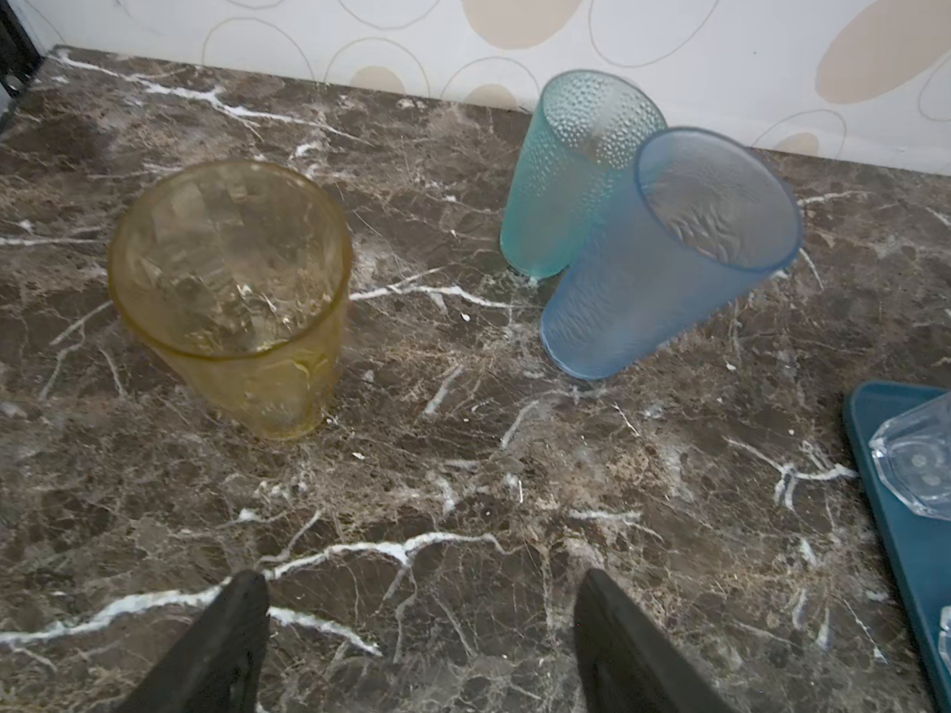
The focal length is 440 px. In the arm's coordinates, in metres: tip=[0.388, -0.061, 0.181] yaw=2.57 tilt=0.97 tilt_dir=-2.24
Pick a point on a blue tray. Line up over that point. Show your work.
Blue tray: pixel (944, 551)
Going straight down, the gripper lands at: (374, 598)
Gap right in the image ≈ 0.376 m
Gap up in the image ≈ 0.024 m
Image right, in the arm's axes = (cos(yaw), sin(yaw)) = (cos(2.57), sin(2.57)) = (-0.841, 0.541)
Image up, in the arm's axes = (-sin(yaw), cos(yaw)) = (-0.541, -0.841)
Move = gap right × image right + gap up × image up = 0.376 × (-0.841, 0.541) + 0.024 × (-0.541, -0.841) = (-0.329, 0.183) m
Goal = tip + move = (0.388, -0.061) + (-0.329, 0.183) = (0.059, 0.122) m
Length of the move = √((-0.329)² + 0.183²) = 0.376 m
Lined up before moving (within 0.02 m)? 0.376 ≥ 0.02, so no
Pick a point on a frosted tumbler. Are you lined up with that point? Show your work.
Frosted tumbler: pixel (698, 229)
Going straight down, the gripper lands at: (374, 598)
Gap right in the image ≈ 0.164 m
Gap up in the image ≈ 0.168 m
Image right, in the arm's axes = (cos(yaw), sin(yaw)) = (cos(2.57), sin(2.57)) = (-0.841, 0.541)
Image up, in the arm's axes = (-sin(yaw), cos(yaw)) = (-0.541, -0.841)
Move = gap right × image right + gap up × image up = 0.164 × (-0.841, 0.541) + 0.168 × (-0.541, -0.841) = (-0.229, -0.053) m
Goal = tip + move = (0.388, -0.061) + (-0.229, -0.053) = (0.159, -0.114) m
Length of the move = √((-0.229)² + (-0.053)²) = 0.235 m
Lined up (within 0.02 m)? 0.235 ≥ 0.02, so no
